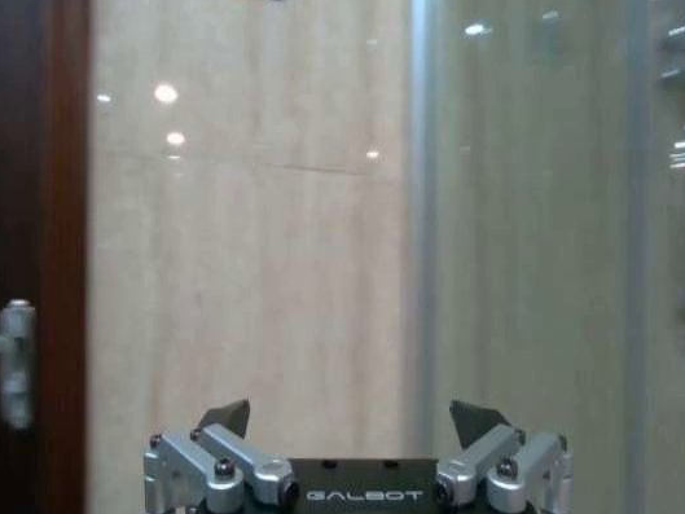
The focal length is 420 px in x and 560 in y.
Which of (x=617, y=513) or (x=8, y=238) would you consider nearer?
(x=617, y=513)

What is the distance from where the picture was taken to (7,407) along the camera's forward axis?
63.7 centimetres

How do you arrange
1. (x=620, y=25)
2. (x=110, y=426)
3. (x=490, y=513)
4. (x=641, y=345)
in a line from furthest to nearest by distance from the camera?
1. (x=110, y=426)
2. (x=620, y=25)
3. (x=641, y=345)
4. (x=490, y=513)

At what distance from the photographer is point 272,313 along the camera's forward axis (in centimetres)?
66.9

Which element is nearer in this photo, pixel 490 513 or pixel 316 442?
pixel 490 513

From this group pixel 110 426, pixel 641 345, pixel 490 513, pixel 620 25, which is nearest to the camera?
pixel 490 513

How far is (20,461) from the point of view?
644 mm

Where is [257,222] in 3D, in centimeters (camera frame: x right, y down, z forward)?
(-13.8, -4.2, 66.8)

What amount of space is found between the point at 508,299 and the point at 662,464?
349 mm

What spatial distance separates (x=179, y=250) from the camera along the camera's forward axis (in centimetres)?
63.2

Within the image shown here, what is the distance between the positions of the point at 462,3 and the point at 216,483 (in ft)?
2.512

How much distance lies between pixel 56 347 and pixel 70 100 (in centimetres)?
26.1

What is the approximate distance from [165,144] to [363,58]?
34.5cm

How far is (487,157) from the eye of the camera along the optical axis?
2.282ft

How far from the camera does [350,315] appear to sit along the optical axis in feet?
2.318

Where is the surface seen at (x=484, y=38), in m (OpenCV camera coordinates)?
(0.239, -0.276, 0.720)

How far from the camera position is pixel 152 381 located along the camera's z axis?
24.10 inches

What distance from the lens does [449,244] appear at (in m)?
0.733

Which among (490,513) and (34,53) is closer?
(490,513)

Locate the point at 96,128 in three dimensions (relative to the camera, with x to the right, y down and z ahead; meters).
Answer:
(-0.362, -0.141, 0.605)

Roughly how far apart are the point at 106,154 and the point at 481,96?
23.84 inches

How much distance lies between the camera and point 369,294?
0.718 metres

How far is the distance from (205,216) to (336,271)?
8.65 inches
